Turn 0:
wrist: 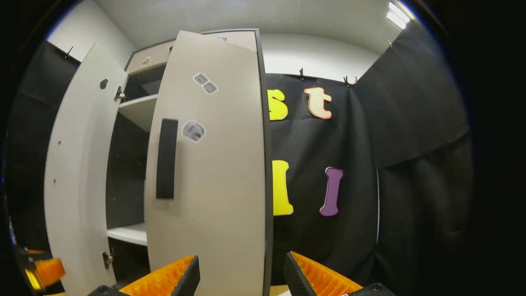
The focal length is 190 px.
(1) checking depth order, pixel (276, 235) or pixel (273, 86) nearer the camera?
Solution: pixel (276, 235)
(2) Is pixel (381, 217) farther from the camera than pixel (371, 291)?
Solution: yes
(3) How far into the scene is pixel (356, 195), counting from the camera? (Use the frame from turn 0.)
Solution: 88.0 cm
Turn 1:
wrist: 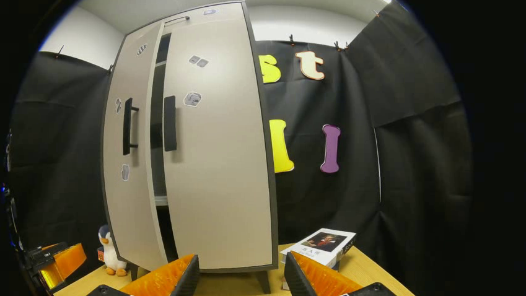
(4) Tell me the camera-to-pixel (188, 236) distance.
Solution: 34.1 cm
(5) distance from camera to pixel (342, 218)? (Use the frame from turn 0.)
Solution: 84.1 cm
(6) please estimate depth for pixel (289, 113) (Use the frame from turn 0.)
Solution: 97.0 cm
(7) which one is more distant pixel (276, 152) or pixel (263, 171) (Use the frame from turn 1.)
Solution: pixel (276, 152)
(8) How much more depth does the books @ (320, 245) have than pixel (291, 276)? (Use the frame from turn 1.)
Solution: 35.0 cm
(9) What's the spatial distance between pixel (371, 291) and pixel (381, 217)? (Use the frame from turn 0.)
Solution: 102.7 cm
